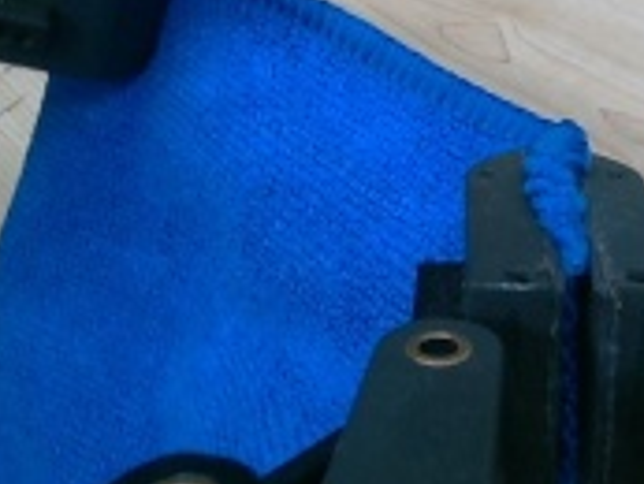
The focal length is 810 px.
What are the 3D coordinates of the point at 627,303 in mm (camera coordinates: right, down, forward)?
(28, 6, 71)

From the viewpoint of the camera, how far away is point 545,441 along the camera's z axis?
7.6 centimetres

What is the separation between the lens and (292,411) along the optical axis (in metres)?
0.123

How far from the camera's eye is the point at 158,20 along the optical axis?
0.156 m

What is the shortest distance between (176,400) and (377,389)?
0.091 m

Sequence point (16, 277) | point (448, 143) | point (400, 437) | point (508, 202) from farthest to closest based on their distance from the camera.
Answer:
point (16, 277)
point (448, 143)
point (508, 202)
point (400, 437)

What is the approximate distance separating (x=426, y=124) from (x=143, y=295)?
6.8 cm

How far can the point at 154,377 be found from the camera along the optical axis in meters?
0.155

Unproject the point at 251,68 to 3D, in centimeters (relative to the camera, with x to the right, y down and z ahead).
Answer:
(-1.1, -2.9, 13.7)

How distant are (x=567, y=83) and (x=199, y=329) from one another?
0.149m

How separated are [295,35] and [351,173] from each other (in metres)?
0.029

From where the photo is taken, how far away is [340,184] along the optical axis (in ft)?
0.388

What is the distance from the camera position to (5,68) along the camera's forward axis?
33.6cm

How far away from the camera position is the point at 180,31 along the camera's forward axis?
15.4cm

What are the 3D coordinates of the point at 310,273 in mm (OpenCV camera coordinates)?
(-1, 4, 122)

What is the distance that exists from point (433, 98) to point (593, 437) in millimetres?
56

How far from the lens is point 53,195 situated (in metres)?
0.173

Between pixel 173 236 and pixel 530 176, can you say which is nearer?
pixel 530 176

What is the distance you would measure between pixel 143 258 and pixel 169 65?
0.036 m

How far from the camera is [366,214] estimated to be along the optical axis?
0.114m

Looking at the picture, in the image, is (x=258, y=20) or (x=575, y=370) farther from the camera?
(x=258, y=20)

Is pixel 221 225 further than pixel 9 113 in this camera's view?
No

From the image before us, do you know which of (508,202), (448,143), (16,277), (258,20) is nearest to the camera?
(508,202)
